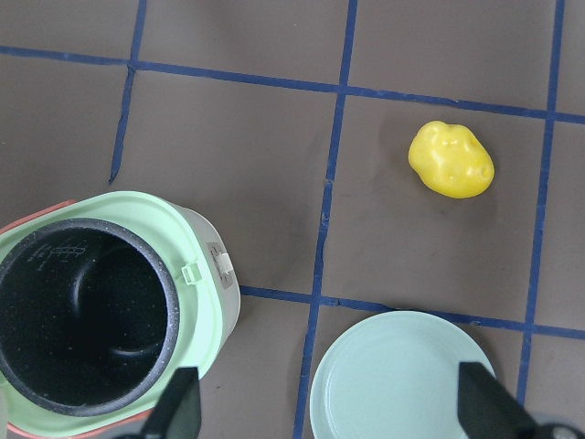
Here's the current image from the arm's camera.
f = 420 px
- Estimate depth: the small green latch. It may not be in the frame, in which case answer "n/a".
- 31.7 centimetres.
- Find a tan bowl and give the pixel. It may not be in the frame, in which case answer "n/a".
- n/a
